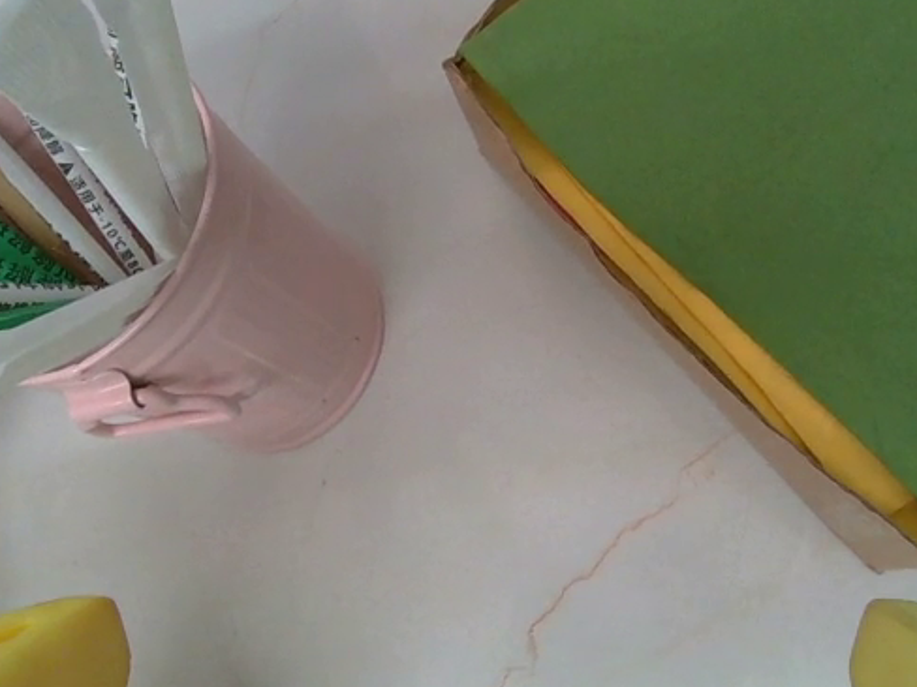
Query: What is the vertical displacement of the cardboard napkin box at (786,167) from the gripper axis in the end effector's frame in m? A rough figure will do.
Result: up 0.03
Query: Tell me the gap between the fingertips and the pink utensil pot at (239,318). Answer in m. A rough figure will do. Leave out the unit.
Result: 0.13
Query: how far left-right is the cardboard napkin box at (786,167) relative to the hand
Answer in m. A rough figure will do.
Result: right 0.08
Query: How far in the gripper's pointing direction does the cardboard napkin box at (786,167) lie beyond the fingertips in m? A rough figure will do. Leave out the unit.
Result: 0.14
